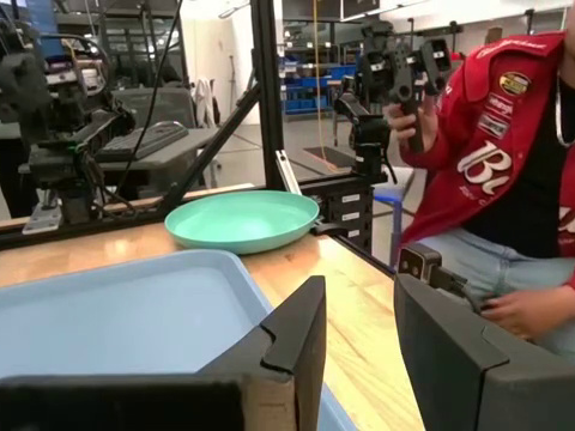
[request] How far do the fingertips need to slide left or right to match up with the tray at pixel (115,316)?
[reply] left 23.8 centimeters
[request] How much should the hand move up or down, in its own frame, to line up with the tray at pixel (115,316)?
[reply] down 19.1 centimeters
